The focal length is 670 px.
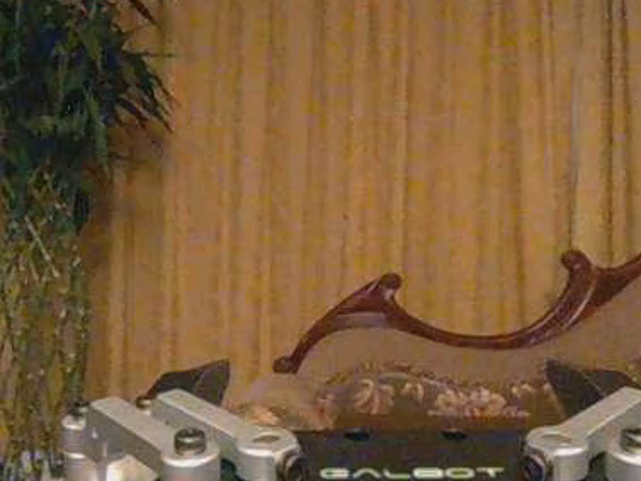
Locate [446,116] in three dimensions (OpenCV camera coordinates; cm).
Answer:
(47.4, -46.9, 248.7)

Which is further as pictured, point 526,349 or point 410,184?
point 410,184

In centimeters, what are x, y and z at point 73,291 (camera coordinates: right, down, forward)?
(-72.1, 14.8, 200.5)

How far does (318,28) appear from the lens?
2509mm

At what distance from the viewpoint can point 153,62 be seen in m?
2.53

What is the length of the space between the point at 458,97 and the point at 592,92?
0.50 metres

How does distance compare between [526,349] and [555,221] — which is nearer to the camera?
[526,349]

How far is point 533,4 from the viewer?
2450 millimetres

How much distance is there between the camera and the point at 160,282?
8.420 feet

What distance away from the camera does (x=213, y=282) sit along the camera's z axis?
257.0 centimetres

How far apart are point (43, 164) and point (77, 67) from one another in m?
0.28

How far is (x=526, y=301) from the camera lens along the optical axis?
2.48m

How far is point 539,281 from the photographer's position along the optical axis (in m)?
2.47

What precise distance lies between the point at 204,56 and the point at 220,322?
39.71 inches

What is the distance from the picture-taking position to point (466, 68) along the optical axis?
247.9cm

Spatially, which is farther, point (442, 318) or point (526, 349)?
point (442, 318)

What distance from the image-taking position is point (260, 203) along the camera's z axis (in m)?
2.55

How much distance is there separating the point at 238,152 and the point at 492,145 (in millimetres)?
956

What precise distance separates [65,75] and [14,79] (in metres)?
0.16

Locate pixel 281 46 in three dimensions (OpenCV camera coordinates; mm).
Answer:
(-147, -735, 2520)

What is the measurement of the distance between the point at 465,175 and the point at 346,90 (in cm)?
55.1
